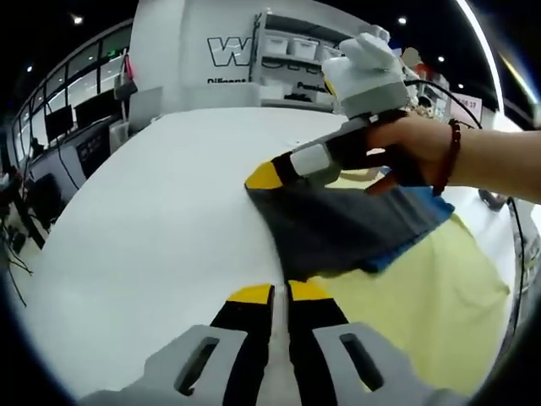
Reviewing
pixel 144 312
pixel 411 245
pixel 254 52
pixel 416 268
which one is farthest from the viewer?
pixel 254 52

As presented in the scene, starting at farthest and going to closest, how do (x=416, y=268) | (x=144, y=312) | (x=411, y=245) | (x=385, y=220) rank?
(x=385, y=220) → (x=411, y=245) → (x=416, y=268) → (x=144, y=312)

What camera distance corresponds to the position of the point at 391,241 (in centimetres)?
16.1

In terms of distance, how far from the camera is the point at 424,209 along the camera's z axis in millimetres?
221

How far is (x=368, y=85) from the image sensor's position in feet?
0.325

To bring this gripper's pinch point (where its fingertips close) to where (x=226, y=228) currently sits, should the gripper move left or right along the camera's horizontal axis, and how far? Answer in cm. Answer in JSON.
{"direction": "left", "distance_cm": 4.5}

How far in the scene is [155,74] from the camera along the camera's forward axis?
1361 millimetres

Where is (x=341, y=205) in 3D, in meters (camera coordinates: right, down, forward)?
(0.078, 0.002, 0.203)

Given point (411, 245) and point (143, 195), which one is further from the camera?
point (143, 195)

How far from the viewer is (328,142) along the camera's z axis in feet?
0.437

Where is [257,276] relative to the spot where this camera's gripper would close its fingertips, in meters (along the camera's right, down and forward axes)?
(-0.011, 0.007, 0.009)

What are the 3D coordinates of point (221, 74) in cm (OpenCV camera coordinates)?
(-72.4, -172.6, 188.3)

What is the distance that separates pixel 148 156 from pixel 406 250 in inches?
18.33

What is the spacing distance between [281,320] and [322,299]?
0.042 m

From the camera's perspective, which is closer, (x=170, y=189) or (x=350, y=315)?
(x=350, y=315)

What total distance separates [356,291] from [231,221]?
0.136 m

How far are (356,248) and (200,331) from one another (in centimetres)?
14.4

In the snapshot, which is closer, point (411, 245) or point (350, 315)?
point (350, 315)

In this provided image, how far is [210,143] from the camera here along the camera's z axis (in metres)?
0.359

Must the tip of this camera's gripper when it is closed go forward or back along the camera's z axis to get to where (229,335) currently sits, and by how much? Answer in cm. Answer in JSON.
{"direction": "back", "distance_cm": 6.9}

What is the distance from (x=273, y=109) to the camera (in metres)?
0.815

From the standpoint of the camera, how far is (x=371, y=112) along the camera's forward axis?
0.370 feet

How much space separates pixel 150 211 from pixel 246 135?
0.302 meters

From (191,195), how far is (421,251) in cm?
29.3

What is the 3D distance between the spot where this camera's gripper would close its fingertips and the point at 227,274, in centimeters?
3.6

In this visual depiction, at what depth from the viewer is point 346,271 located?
13.5 cm

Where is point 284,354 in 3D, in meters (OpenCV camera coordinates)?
(0.006, 0.097, 0.085)
